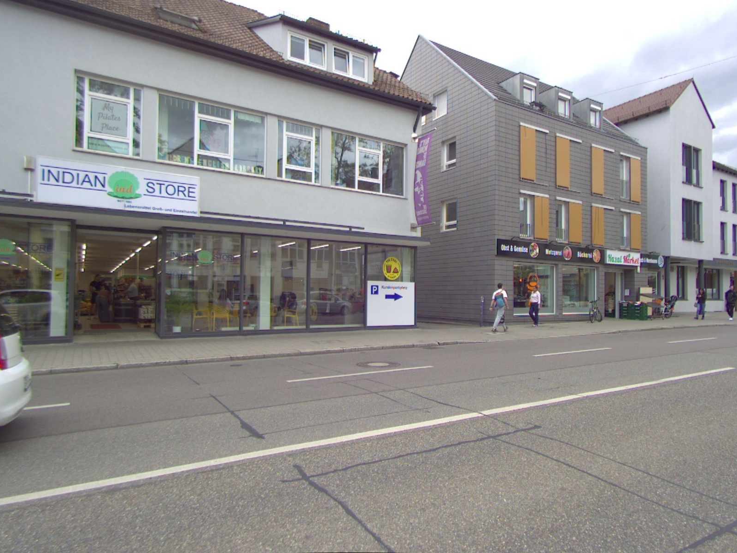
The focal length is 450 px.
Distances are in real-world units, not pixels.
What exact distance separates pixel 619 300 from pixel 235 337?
68.4 feet

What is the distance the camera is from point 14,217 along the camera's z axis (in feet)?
39.5

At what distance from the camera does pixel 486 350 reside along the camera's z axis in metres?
10.5

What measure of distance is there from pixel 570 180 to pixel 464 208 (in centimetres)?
570

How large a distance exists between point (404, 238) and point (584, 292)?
12036 mm

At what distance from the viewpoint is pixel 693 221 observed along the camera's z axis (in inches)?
1134

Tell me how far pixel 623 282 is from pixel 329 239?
673 inches

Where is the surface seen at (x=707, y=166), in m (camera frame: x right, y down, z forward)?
(25.51, -7.95, 35.10)

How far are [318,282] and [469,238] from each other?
679 centimetres

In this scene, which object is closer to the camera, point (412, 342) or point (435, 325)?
point (412, 342)

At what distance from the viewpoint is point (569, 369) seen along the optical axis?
794 cm

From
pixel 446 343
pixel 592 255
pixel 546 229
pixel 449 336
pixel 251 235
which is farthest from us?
pixel 592 255

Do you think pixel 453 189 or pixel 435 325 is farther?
pixel 453 189

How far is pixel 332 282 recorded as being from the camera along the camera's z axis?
19.7m

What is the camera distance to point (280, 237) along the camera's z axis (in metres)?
16.5

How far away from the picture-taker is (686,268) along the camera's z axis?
3328 centimetres

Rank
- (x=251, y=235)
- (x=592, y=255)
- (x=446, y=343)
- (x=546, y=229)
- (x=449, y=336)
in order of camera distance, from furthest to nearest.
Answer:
(x=592, y=255)
(x=546, y=229)
(x=251, y=235)
(x=449, y=336)
(x=446, y=343)

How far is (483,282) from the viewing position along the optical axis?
62.7 ft

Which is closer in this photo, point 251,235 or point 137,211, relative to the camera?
point 137,211

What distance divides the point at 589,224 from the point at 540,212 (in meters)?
3.69

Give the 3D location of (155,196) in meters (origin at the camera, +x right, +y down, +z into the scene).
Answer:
(-5.32, -1.92, 11.15)

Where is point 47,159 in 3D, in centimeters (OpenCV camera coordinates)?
(-719, -252, 995)

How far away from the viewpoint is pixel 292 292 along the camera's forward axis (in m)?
18.7
